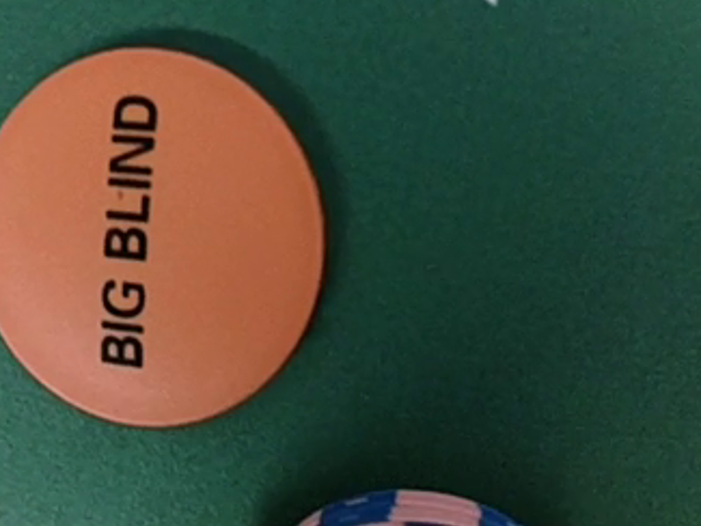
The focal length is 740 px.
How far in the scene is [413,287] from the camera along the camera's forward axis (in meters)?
0.094

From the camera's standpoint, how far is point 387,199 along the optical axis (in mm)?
93

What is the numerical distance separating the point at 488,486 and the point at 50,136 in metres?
0.075

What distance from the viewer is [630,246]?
0.092 m

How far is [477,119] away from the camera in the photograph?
0.091 meters

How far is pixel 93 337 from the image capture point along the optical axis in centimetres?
9.5

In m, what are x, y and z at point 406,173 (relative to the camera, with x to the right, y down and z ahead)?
(0.007, -0.011, 0.092)

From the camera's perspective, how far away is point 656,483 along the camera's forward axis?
96mm

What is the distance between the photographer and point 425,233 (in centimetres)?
9.3

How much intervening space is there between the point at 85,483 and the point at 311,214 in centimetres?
5.2

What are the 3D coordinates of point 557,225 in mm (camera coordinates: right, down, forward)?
(26, -5, 92)

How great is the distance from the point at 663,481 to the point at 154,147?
82 mm

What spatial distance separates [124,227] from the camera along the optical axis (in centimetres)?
9.2

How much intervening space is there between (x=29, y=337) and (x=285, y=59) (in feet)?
0.167

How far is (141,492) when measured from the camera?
100 mm

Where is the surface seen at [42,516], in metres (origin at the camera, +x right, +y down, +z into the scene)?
(-0.047, 0.039, 0.102)

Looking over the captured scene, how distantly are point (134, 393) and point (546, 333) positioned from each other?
0.180 ft

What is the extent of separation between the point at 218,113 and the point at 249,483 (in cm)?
5.0
